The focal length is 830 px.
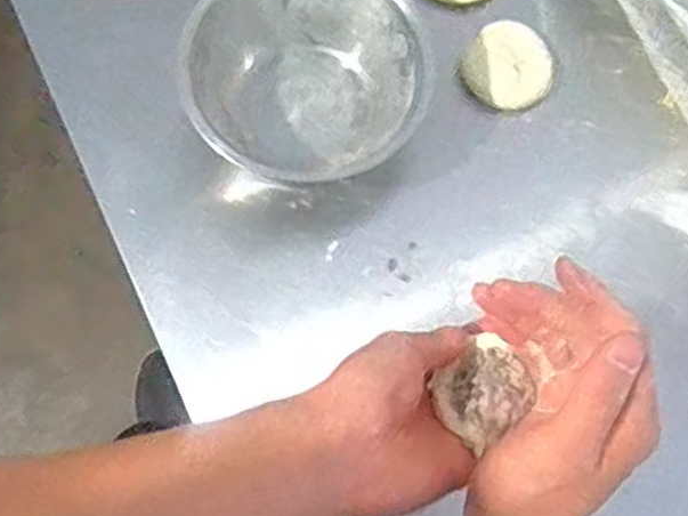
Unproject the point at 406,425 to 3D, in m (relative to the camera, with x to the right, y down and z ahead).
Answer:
(0.033, 0.089, 0.451)

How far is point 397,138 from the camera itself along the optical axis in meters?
0.668

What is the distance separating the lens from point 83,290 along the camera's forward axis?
60.97 inches

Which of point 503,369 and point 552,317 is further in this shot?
point 503,369

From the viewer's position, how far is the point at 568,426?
387mm

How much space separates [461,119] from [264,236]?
209mm

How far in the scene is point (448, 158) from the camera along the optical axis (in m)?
0.741

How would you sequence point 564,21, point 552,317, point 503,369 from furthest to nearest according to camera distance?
1. point 564,21
2. point 503,369
3. point 552,317

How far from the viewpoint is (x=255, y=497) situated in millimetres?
392

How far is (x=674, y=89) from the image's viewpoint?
0.755 meters

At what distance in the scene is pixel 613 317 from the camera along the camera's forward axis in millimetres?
407

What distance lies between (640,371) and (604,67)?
0.459 m

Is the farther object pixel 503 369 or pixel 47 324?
pixel 47 324

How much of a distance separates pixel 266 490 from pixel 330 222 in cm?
36.9

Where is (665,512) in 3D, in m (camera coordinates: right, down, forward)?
(0.264, 0.208, 0.706)

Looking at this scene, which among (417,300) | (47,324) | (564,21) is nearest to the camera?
(417,300)

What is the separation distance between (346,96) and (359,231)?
0.417ft

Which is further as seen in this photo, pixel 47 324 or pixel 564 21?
pixel 47 324

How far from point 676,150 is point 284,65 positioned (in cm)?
36.4

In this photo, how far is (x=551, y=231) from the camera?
72.9 centimetres

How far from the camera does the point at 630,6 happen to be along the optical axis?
74.6 cm

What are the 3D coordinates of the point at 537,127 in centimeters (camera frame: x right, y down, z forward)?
(17.5, -11.8, 75.0)

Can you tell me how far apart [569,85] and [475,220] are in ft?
0.540
